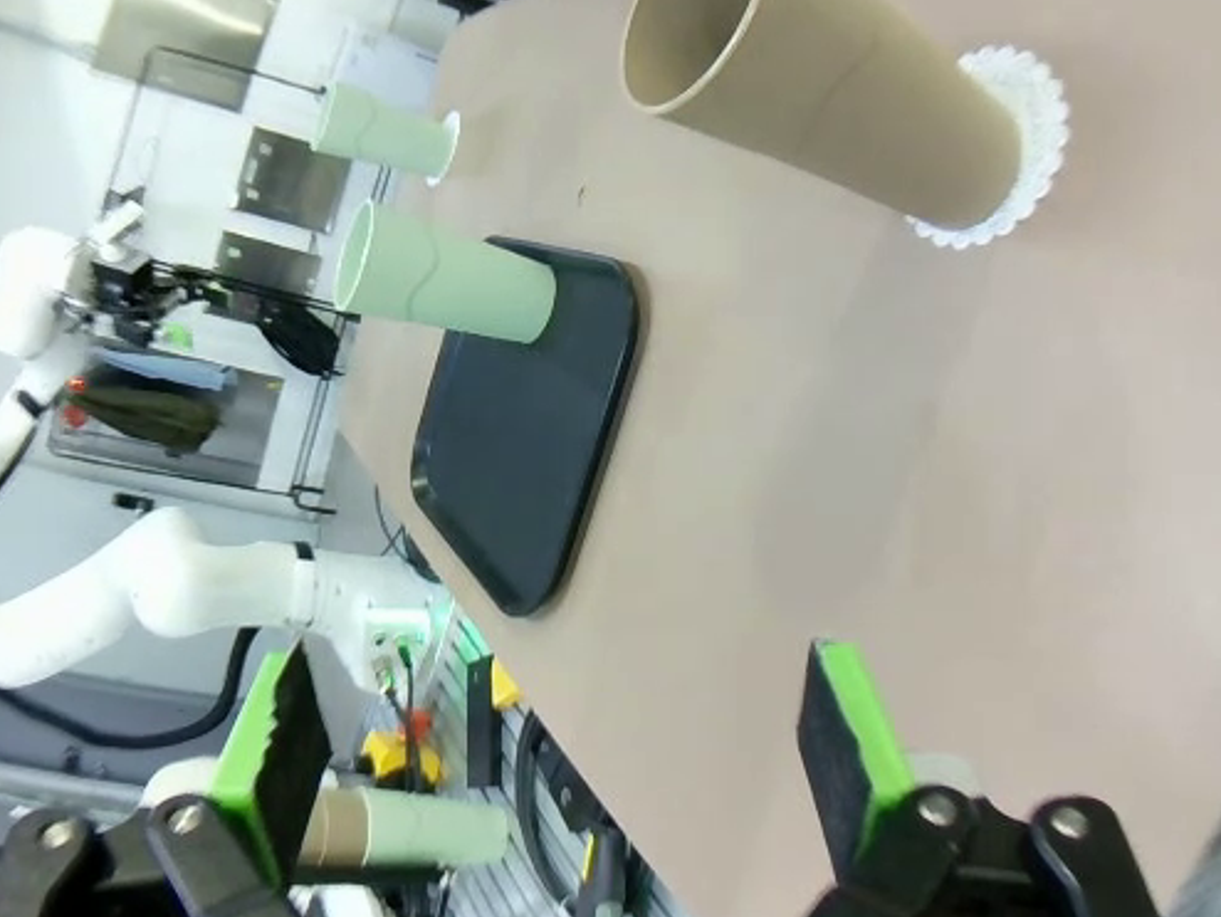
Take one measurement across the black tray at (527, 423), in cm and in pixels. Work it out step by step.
Actual size ≈ 26.5 cm
Opposite edges: (473, 573), (570, 251)
Size in pixels = √((570 - 473)² + (573 - 251)²) = 336 px
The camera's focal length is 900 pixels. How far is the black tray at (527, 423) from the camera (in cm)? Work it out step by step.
Distance = focal length · actual size / size in pixels = 900 · 26.5 / 336 = 71.0 cm
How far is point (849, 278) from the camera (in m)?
0.42
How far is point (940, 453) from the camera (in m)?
0.35
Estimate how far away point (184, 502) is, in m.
4.27
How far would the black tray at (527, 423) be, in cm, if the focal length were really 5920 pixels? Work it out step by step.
Distance = focal length · actual size / size in pixels = 5920 · 26.5 / 336 = 466.9 cm
